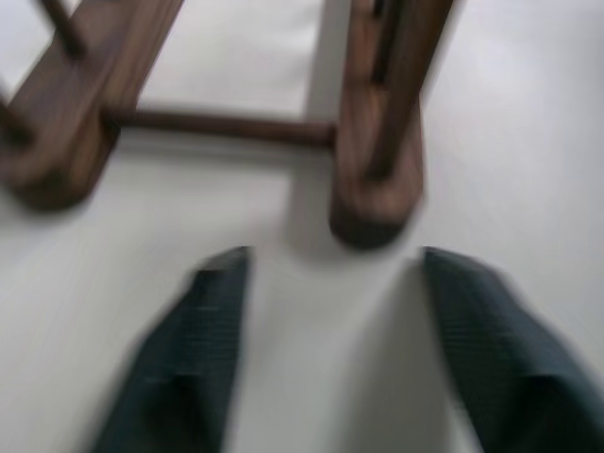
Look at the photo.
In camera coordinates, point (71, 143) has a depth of 4.3 in.
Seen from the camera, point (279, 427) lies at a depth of 3.2 in.
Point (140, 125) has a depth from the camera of 4.7 in.
